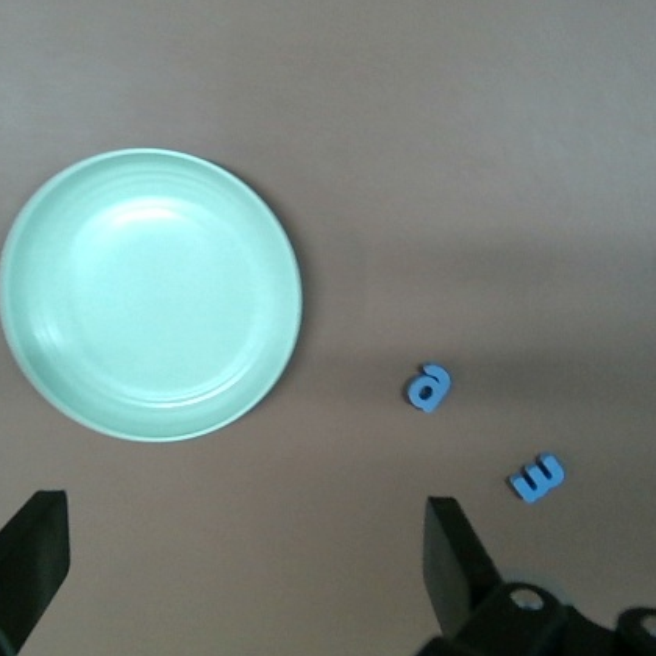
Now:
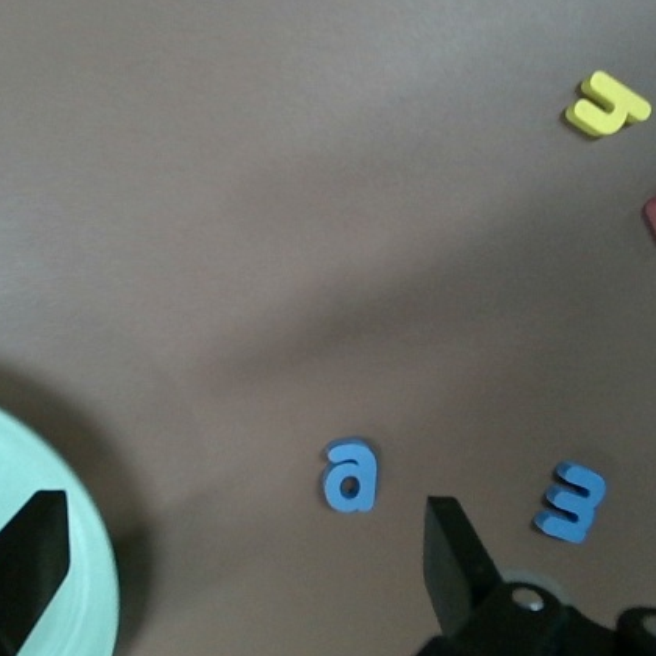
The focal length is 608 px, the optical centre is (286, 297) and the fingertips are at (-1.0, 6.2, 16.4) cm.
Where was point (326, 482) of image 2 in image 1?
[414, 382]
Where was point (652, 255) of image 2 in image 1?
out of view
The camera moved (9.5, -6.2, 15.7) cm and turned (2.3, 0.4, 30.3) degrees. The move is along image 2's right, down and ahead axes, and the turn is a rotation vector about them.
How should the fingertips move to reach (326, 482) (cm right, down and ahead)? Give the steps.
Match in image 1: (414, 382)
Lens distortion: small
Corrected for the turn = (414, 382) rotated by (-2.3, -0.4, -30.3) degrees = (442, 330)
Disparity in y = 330 − 482 = -152 px
Pixels from centre = 330 − 297 = 33 px
Depth = (focal length × move down − pixels from centre × move ahead) ÷ disparity = (608 × (-6.2) − 33 × 15.7) ÷ (-152) = (-3769.6 − 518.1) ÷ (-152) = -4287.7 ÷ (-152) = 28.2 cm
Right of the camera = (x − centre x) × depth ÷ focal length = (326 − 286) × 28.2 ÷ 608 = 1.9 cm
Down from the camera = (y − centre y) × depth ÷ focal length = (482 − 297) × 28.2 ÷ 608 = 8.6 cm
Offset = (right, down, depth) − fingertips = (1.9, 8.6, 28.2) − (-1.0, 6.2, 16.4) = (2.9, 2.4, 11.8) cm
Between the fingers? no
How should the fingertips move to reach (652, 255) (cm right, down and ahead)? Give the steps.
Match in image 1: out of view, so can't triangulate
Estimated depth ≈ 29.3 cm
Right of the camera ≈ 17.8 cm
Down from the camera ≈ -2.0 cm
Offset = (right, down, depth) − fingertips = (17.8, -2.0, 29.3) − (-1.0, 6.2, 16.4) = (18.8, -8.2, 12.9) cm
Between the fingers? no
